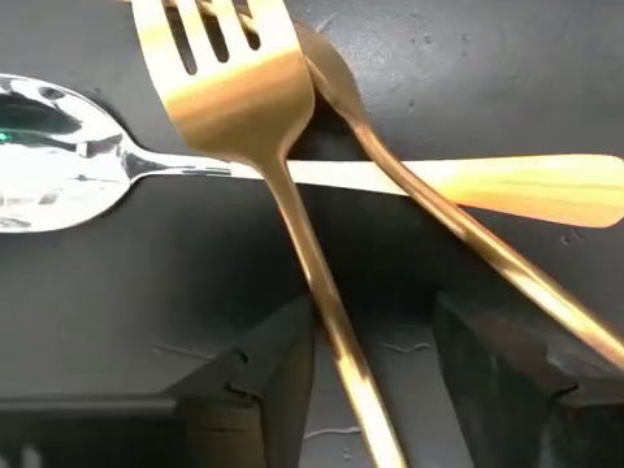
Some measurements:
1. In the camera image, which side of the gripper is the orange handle at x=546, y=190 on: left or right?
right
2. If you had to move the gold fork at x=256, y=124 by hand to line it up with the gripper, which sideways direction in the image would you move it?
right
3. For the gripper to back away from the gold fork at x=256, y=124, is the correct image-space direction up or down?
down
